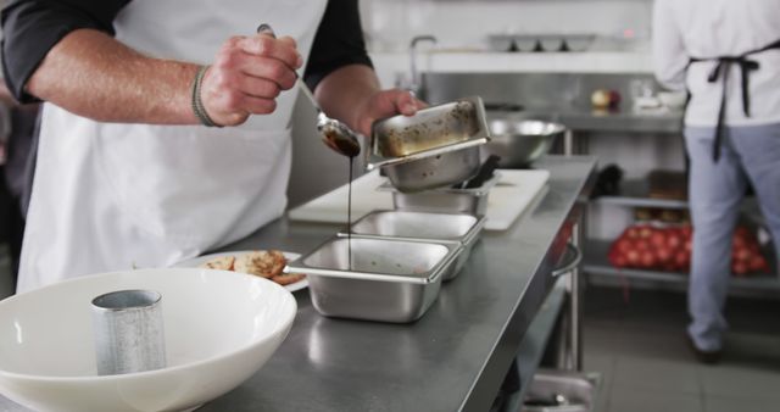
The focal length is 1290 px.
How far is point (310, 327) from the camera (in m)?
1.37
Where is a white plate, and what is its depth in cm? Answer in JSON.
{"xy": [239, 252], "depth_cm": 161.3}
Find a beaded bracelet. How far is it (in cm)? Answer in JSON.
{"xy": [199, 101], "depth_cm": 139.1}
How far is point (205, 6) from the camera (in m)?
1.67
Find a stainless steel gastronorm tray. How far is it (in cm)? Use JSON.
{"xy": [375, 277], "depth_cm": 132.9}
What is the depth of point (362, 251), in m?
1.48
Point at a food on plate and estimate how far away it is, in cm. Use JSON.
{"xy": [256, 265], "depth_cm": 146.7}
